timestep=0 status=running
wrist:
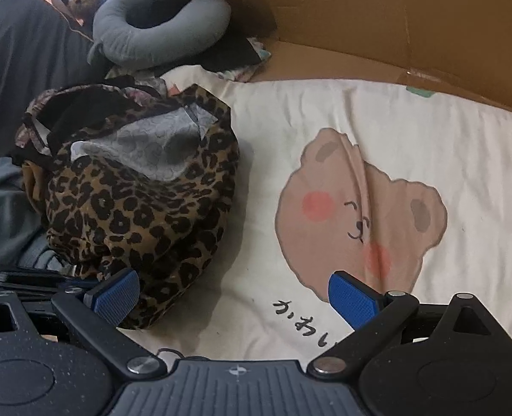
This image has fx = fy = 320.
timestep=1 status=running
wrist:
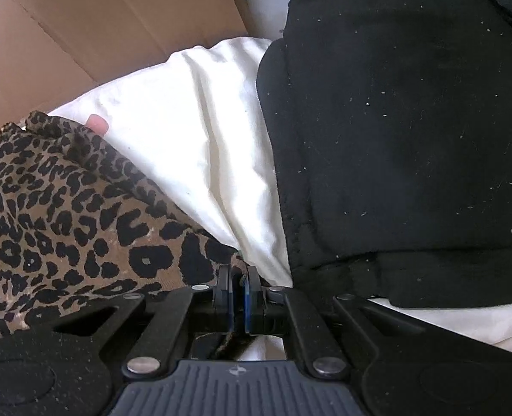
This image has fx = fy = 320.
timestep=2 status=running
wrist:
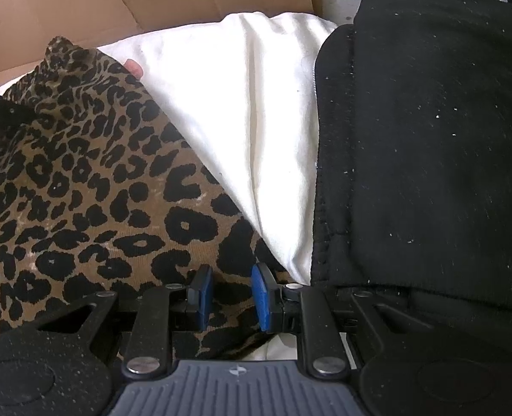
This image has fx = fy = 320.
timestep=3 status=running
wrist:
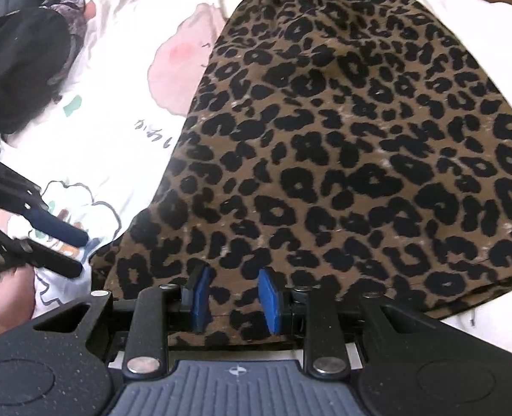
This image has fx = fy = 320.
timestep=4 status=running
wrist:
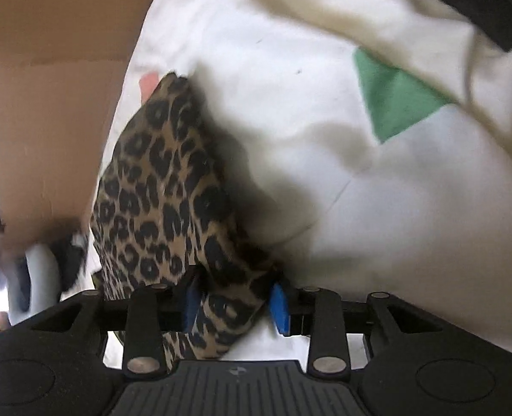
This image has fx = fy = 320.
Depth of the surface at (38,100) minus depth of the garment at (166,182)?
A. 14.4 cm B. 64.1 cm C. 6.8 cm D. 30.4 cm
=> A.
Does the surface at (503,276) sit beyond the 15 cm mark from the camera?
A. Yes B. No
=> B.
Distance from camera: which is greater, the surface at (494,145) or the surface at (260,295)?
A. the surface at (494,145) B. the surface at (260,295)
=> B.
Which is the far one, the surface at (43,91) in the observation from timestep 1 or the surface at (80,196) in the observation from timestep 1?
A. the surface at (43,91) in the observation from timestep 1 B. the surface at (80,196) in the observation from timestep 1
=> A.
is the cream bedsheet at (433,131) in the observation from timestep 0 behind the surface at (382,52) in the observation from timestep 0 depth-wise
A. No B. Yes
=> A.
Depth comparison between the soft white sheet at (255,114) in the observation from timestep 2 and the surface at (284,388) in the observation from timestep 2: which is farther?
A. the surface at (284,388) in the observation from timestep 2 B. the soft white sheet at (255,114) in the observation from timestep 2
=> B.
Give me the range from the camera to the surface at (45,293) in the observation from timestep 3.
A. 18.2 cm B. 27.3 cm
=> B.
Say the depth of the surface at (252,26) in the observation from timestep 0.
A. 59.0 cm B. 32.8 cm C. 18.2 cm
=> A.
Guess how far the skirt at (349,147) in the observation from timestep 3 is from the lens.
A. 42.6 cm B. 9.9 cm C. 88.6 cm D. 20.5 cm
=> D.
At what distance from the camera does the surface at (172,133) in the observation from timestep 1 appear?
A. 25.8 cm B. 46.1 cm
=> A.
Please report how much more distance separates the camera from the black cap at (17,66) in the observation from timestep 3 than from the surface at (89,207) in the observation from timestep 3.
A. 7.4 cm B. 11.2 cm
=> A.
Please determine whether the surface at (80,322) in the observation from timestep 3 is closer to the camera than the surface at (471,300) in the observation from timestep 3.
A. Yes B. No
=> A.
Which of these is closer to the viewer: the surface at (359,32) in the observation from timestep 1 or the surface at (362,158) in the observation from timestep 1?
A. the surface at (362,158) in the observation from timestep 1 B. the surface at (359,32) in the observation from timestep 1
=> A.
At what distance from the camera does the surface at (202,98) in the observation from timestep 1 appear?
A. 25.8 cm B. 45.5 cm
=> A.
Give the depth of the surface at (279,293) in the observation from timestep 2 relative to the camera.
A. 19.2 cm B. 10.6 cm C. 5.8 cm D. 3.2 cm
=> B.
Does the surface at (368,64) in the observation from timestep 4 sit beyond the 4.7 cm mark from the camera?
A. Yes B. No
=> A.
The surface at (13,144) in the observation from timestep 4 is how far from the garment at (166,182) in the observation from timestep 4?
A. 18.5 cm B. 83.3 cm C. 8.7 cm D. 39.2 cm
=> D.
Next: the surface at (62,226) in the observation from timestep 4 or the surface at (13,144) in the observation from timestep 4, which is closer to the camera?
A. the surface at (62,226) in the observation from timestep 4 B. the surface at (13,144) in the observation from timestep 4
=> B.
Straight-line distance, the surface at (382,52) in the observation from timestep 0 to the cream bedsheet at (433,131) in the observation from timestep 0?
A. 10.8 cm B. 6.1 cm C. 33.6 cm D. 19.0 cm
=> D.
